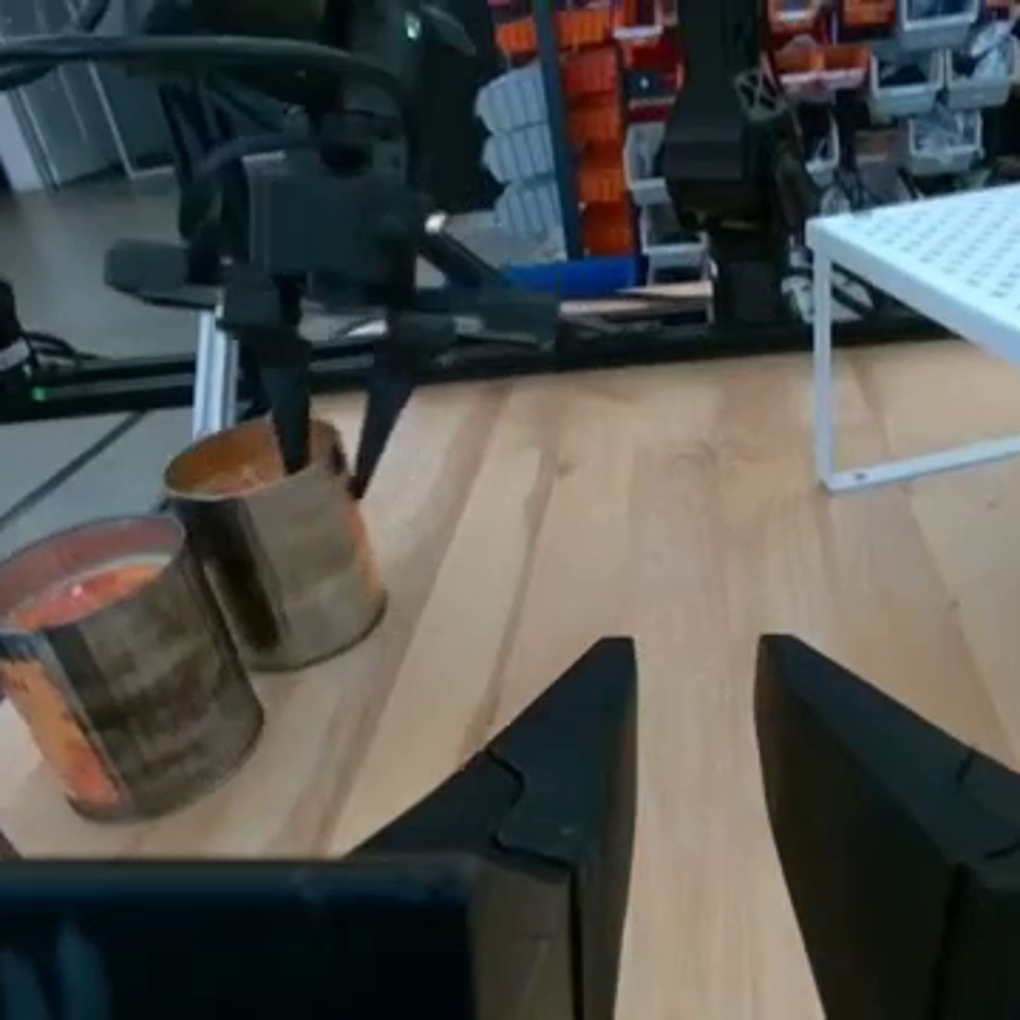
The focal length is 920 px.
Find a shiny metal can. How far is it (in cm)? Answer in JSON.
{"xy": [94, 621], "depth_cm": 29.8}
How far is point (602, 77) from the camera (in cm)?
245.1
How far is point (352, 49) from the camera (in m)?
0.361
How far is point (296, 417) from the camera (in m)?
0.385
